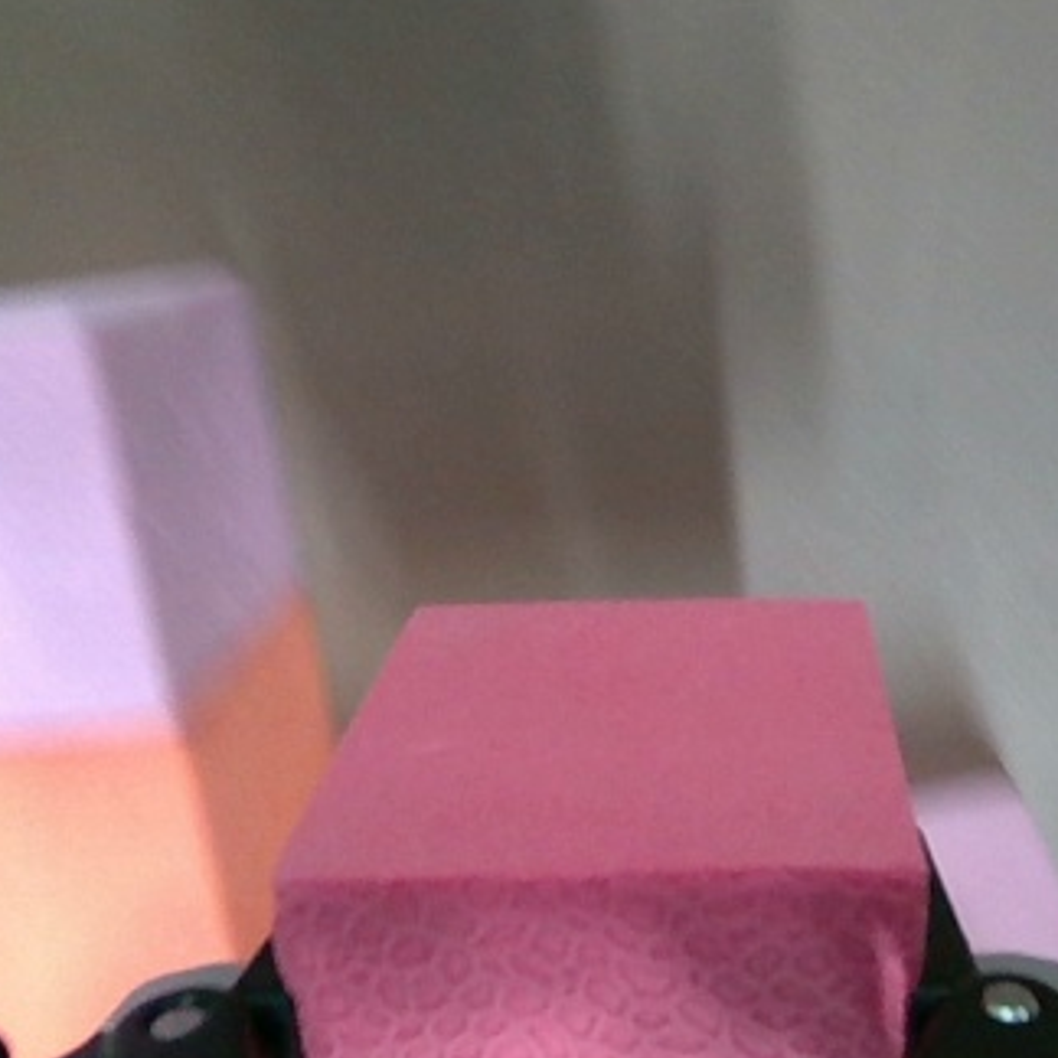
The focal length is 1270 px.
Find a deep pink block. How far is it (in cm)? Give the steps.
Location: (602, 912)
Opposite edges: (279, 896), (925, 896)
Size in pixels = 925 - 279 = 646 px
Real size ≈ 5.6 cm
Distance from the camera = focal length × real size / size in pixels = 1270 × 5.6 / 646 = 11.0 cm
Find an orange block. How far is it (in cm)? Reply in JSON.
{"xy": [14, 883], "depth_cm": 18.9}
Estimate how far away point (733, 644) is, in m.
0.150
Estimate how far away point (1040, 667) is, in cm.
24.9
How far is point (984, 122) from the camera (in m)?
0.228
